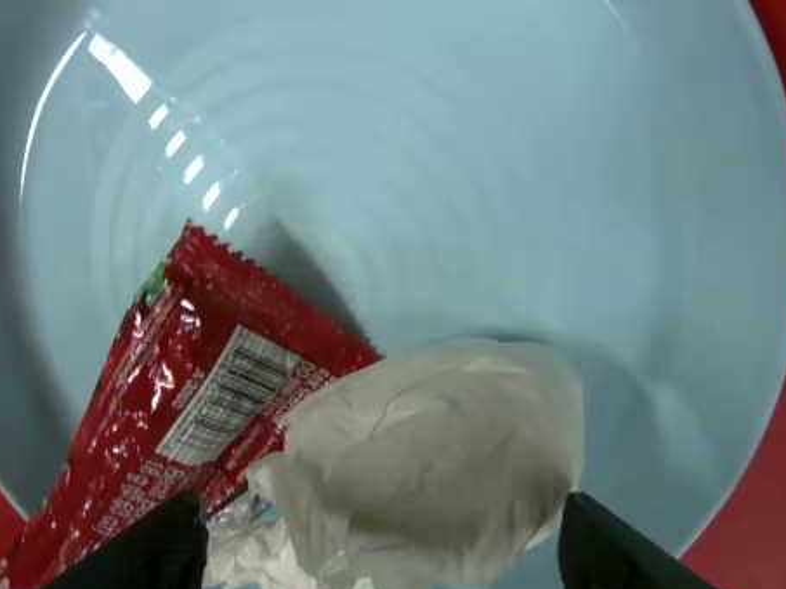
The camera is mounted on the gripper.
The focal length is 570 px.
<question>Tapping the red wrapper on its right edge sends it which way, toward the centre or away from the centre of the image?</question>
<answer>away from the centre</answer>
<question>Suppose a camera move to centre the red wrapper is too large. Which side of centre will the red wrapper end up on, right or left?</question>
<answer>right</answer>
